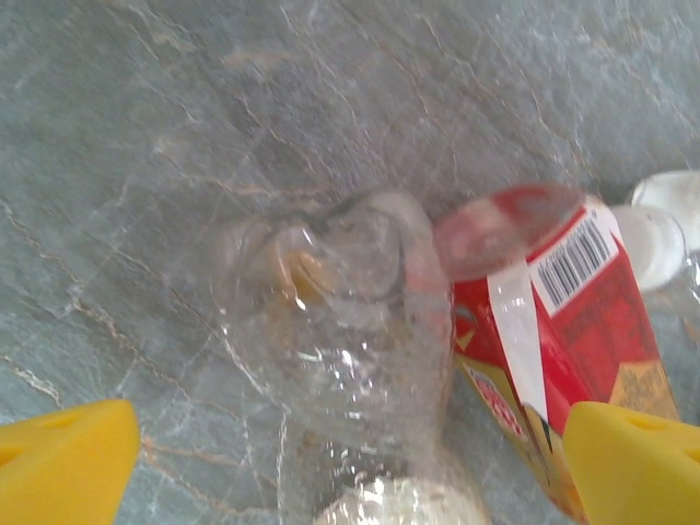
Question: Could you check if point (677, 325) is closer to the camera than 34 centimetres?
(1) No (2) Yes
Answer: 2

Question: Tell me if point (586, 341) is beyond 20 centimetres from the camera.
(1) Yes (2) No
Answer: 2

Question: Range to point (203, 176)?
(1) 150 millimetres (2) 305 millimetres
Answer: 1

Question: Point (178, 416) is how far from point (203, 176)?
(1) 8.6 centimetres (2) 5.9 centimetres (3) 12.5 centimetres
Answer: 1

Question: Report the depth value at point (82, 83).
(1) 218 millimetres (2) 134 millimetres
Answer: 2

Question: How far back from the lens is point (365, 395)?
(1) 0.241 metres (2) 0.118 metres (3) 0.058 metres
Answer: 2

